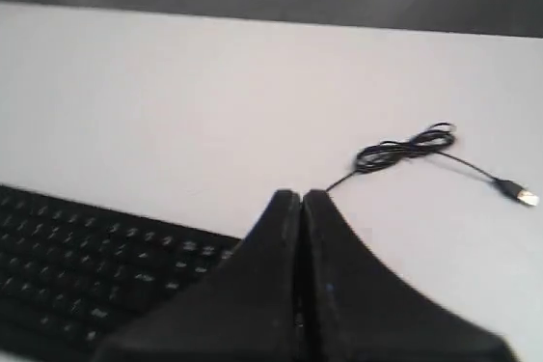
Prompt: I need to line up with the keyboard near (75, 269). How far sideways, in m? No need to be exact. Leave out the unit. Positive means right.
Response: -0.20

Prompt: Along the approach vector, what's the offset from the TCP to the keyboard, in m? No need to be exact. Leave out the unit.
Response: 0.27

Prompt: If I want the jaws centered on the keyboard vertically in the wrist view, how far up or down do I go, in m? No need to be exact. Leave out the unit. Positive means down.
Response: 0.21

